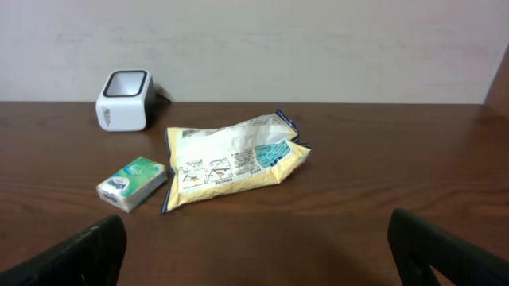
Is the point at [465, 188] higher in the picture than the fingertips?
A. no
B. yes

B

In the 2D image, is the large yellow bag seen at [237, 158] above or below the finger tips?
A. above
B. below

A

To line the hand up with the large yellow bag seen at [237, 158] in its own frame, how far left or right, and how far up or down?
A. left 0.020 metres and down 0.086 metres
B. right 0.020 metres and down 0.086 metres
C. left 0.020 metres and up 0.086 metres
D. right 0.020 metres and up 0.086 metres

A

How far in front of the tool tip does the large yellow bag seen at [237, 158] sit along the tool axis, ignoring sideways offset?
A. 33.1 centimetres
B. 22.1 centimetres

B

